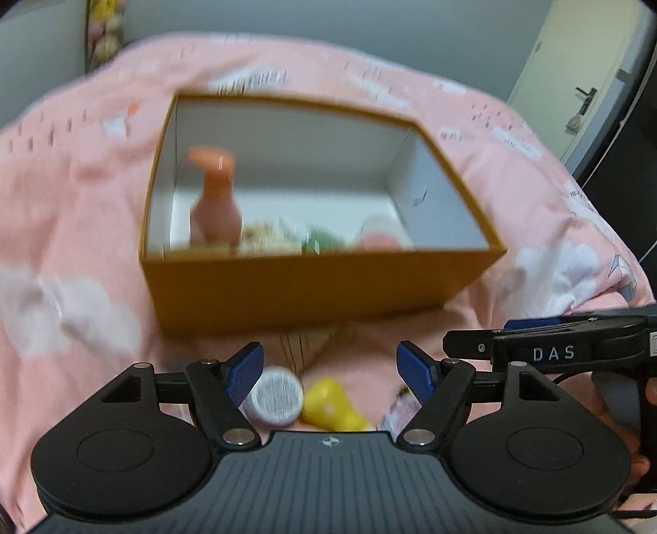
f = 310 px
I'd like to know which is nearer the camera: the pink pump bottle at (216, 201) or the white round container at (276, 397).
The white round container.

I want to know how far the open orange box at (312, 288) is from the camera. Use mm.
215 millimeters.

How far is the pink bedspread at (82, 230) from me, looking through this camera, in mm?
218 millimeters.

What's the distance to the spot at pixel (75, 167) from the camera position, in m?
0.257 meters.

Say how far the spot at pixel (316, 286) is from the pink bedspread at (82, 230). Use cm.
22.9 centimeters.

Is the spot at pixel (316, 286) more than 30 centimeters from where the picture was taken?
No.

